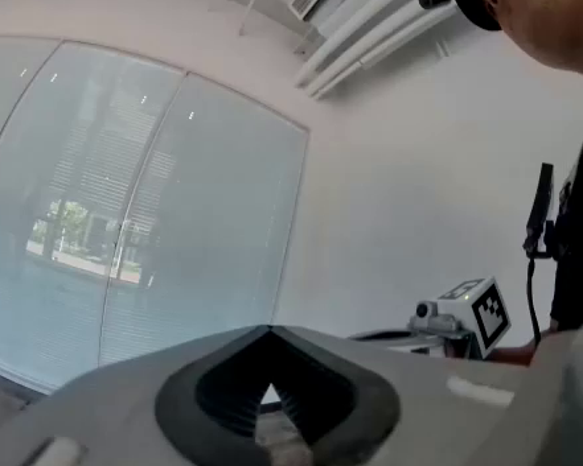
<question>What's the camera depth reading for the surface at x=409, y=266? I need it in cm. Tell me briefly.</question>
<answer>The depth is 102.5 cm.</answer>
<question>Give the range difference of the surface at x=341, y=284 relative to the surface at x=169, y=332. I need it in cm. Tell me briefly.</question>
<answer>I'd say 30.5 cm.</answer>
<question>What's the camera's distance to the surface at x=188, y=169? I need it in cm. Tell me briefly.</question>
<answer>It's 108.0 cm away.</answer>
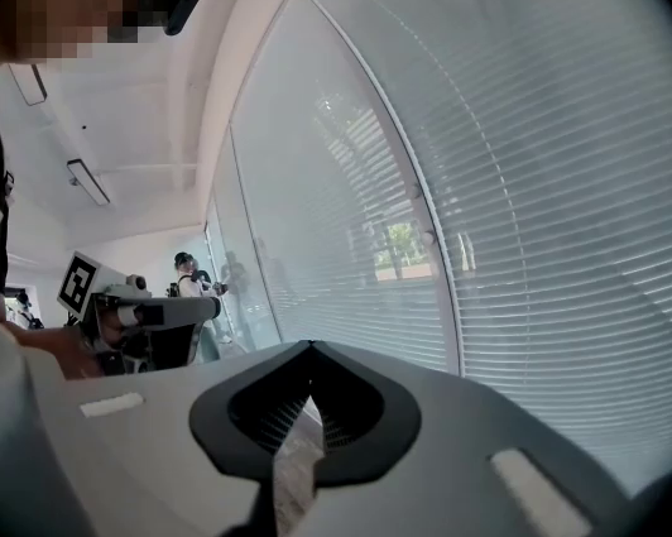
<question>What's the camera depth reading for the surface at x=396, y=116? I need it in cm. Tell me briefly.</question>
<answer>The depth is 35.0 cm.</answer>
<question>Give the range difference of the surface at x=302, y=272 relative to the surface at x=480, y=152. I need it in cm. Tell me briefly.</question>
<answer>I'd say 54.5 cm.</answer>
<question>What's the camera's distance to the surface at x=241, y=201? I need it in cm. Tell me briefly.</question>
<answer>It's 117.6 cm away.</answer>
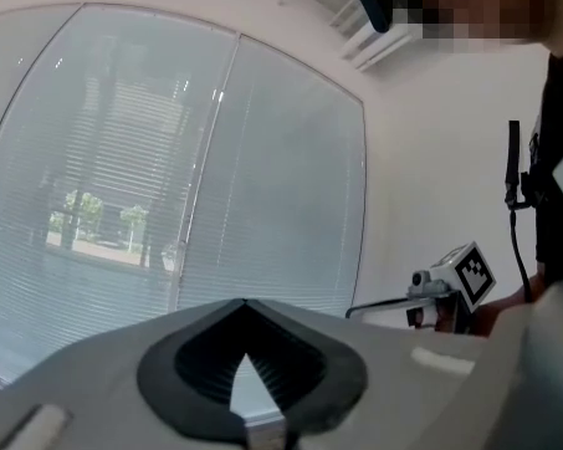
<question>What's the camera depth reading for the surface at x=348, y=52? I need it in cm. Tell me briefly.</question>
<answer>The depth is 120.7 cm.</answer>
<question>Give the range difference of the surface at x=405, y=160 relative to the surface at x=312, y=164. I need it in cm. Tell me briefly.</question>
<answer>I'd say 20.8 cm.</answer>
<question>What's the camera's distance to the surface at x=72, y=203? I need it in cm. Tell me briefly.</question>
<answer>It's 43.8 cm away.</answer>
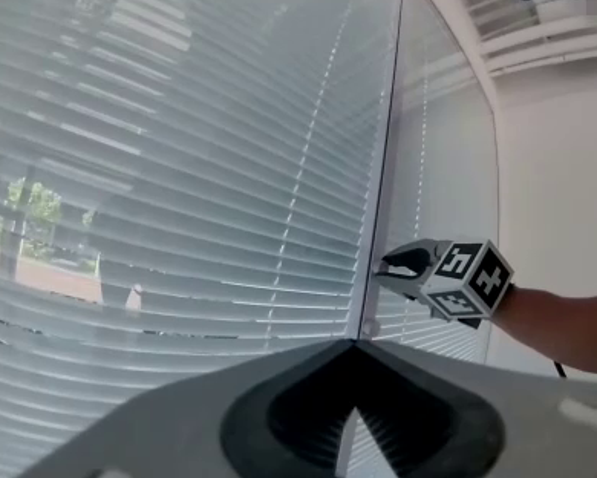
<question>What's the camera depth reading for the surface at x=527, y=138? I need it in cm. Tell me briefly.</question>
<answer>The depth is 86.8 cm.</answer>
<question>Give the range difference of the surface at x=391, y=129 relative to the surface at x=152, y=196. I need it in cm. Tell me briefly.</question>
<answer>I'd say 22.4 cm.</answer>
<question>What's the camera's distance to the surface at x=541, y=172? I need it in cm. Tell me briefly.</question>
<answer>It's 80.1 cm away.</answer>
